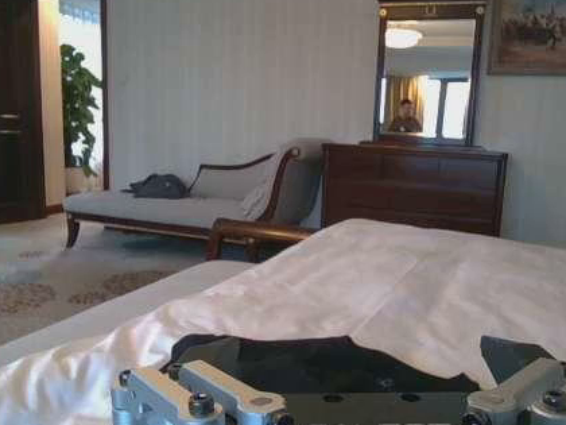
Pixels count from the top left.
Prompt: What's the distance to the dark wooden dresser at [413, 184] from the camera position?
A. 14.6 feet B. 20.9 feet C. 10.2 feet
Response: C

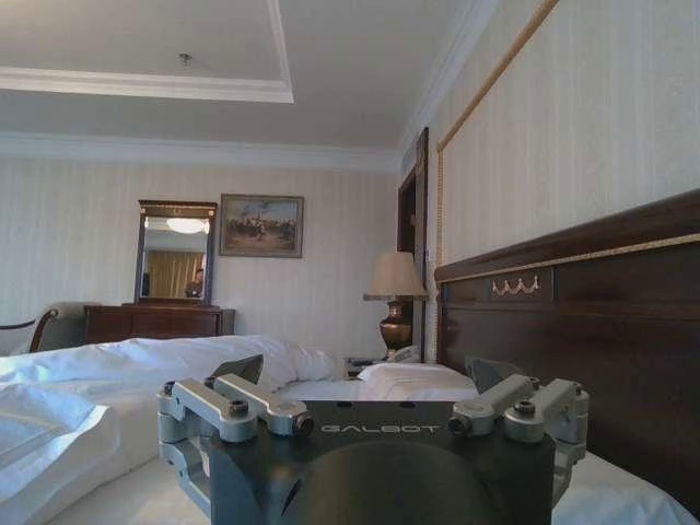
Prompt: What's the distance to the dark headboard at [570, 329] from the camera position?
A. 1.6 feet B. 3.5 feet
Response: B

